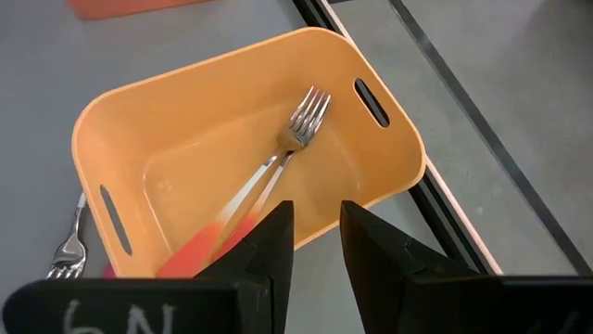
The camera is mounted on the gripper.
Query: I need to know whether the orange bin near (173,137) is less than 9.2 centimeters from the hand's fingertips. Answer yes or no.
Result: No
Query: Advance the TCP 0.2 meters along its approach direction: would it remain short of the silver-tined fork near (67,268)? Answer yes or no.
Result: No
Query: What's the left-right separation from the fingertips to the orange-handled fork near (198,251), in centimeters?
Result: Best guess: 7.6 centimeters to the left.
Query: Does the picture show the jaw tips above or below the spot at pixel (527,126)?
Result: The jaw tips appear below the spot at pixel (527,126) in the picture.
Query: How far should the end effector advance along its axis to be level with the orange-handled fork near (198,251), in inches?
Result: Roughly 2.9 inches ahead of the tips.
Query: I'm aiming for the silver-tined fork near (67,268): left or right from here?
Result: Should be left.
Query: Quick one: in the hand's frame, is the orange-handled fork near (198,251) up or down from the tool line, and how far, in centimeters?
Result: Move the gripper 7.0 centimeters down.
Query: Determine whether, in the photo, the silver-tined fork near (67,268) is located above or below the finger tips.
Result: The silver-tined fork near (67,268) appears below the finger tips in the photo.
